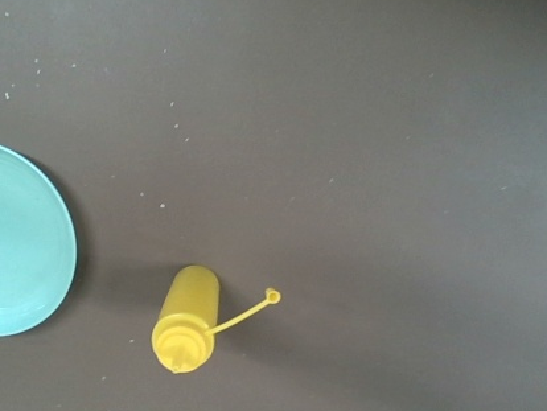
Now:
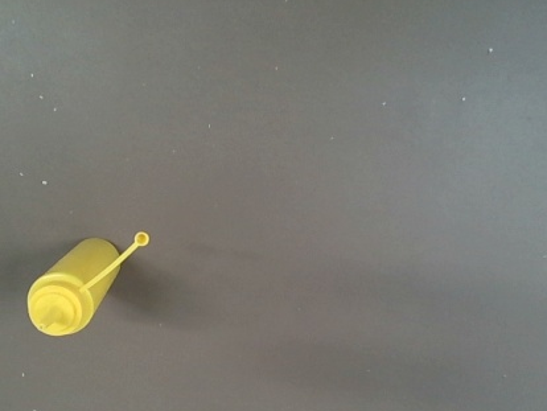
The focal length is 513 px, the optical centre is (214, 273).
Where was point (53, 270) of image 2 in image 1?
[175, 304]
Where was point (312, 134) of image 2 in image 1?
[428, 205]
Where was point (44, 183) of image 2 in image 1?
[162, 206]
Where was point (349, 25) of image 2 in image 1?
[487, 109]
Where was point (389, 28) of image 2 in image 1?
[525, 118]
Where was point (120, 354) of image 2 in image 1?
[200, 376]
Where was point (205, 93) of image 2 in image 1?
[334, 149]
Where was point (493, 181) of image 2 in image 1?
out of view
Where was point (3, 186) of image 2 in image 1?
[122, 203]
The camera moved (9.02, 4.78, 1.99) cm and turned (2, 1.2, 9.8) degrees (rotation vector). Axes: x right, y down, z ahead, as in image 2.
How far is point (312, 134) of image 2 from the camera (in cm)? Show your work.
In image 1: (428, 205)
Lens distortion: small
With the camera's turn undone = (428, 205) rotated by (-2, -1.2, -9.8) degrees = (402, 190)
Disparity in x = 402 - 312 = 90 px
Pixels from centre = 402 - 214 = 188 px
Depth = (focal length * move right - pixels from centre * move ahead) / disparity = (513 * 9.02 - 188 * 1.99) / 90 = (4627.26 - 374.12) / 90 = 4253.14 / 90 = 47.3 cm
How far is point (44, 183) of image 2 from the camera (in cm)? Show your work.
In image 1: (162, 206)
Lens distortion: small
With the camera's turn undone = (162, 206) rotated by (-2, -1.2, -9.8) degrees = (142, 235)
Disparity in x = 142 - 44 = 98 px
Pixels from centre = 142 - 214 = -72 px
Depth = (focal length * move right - pixels from centre * move ahead) / disparity = (513 * 9.02 - (-72) * 1.99) / 98 = (4627.26 - (-143.28)) / 98 = 4770.54 / 98 = 48.7 cm
